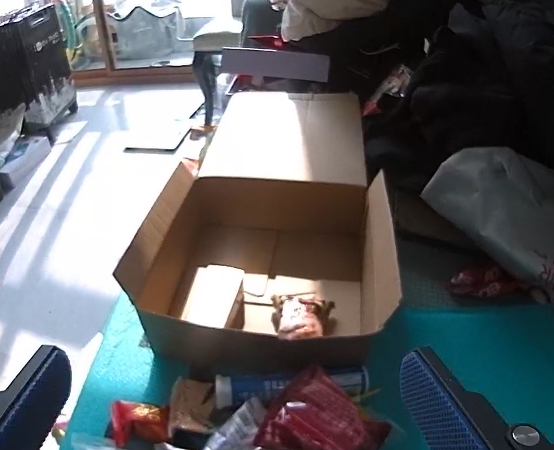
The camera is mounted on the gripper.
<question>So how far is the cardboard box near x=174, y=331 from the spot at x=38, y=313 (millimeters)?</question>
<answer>819 mm</answer>
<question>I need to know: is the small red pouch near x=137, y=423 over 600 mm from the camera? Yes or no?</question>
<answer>no</answer>
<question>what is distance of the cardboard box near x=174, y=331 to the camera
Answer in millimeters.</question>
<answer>375 mm</answer>
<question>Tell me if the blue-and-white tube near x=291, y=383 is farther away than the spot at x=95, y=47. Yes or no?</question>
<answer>no</answer>
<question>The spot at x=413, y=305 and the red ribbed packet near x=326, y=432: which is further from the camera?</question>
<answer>the spot at x=413, y=305</answer>
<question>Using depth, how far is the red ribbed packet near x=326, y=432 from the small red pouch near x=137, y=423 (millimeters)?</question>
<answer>175 mm</answer>
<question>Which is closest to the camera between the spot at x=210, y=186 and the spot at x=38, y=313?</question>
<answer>the spot at x=210, y=186</answer>
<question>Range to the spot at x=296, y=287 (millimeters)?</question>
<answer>499 mm</answer>
